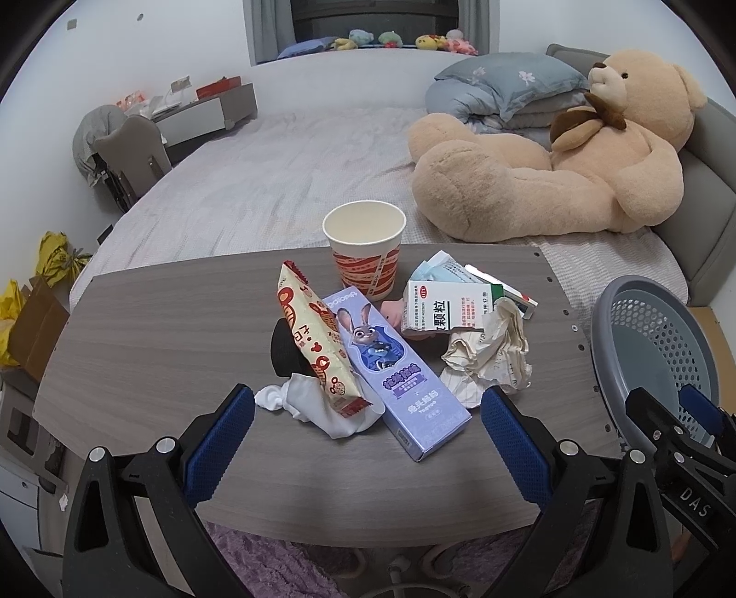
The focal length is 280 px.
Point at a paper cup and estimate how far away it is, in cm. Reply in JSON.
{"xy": [364, 246], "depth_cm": 21.8}
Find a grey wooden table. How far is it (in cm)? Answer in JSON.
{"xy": [138, 331], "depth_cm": 26.7}
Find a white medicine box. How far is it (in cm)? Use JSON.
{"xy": [447, 306], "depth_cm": 20.2}
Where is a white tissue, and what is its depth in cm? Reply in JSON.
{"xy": [318, 405], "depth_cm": 16.7}
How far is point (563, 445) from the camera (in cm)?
6.3
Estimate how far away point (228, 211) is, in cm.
61.0
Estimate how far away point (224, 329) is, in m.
0.266
